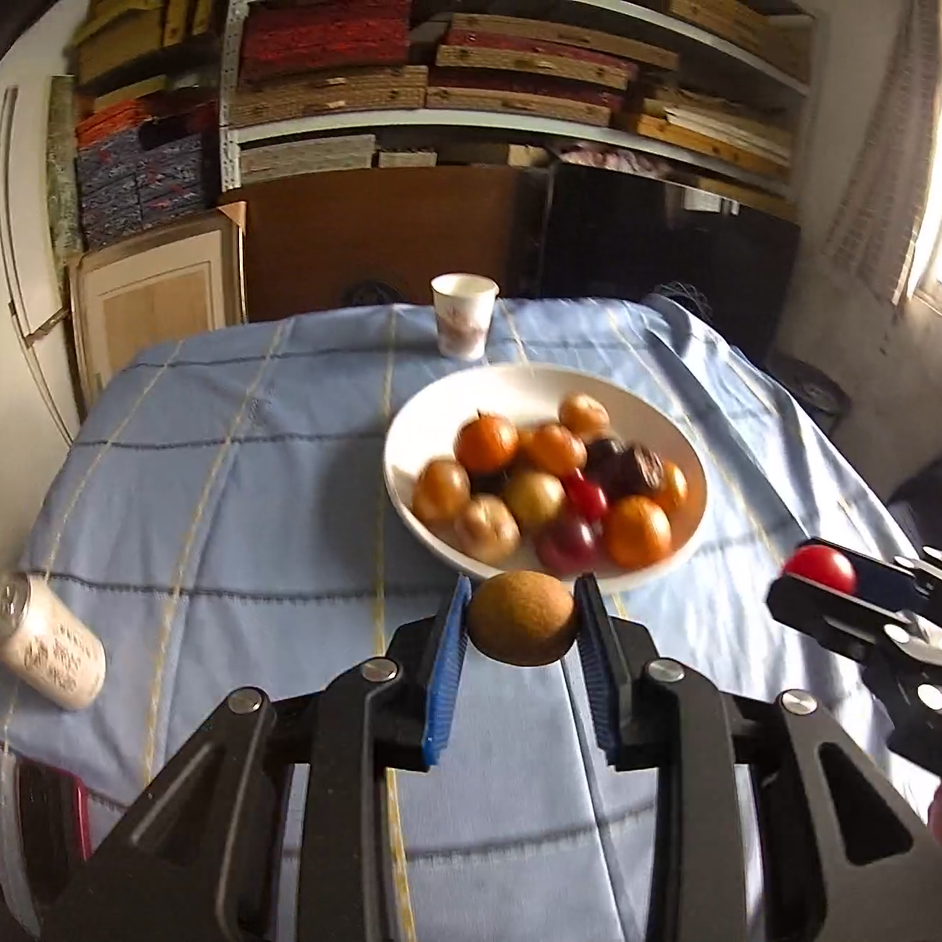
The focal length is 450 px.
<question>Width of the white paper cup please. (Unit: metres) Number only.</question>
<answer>0.062</answer>
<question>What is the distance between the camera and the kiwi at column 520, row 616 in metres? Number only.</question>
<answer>0.109</answer>
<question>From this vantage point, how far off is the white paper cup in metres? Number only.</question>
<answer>0.442</answer>
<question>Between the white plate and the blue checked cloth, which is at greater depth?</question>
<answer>white plate</answer>
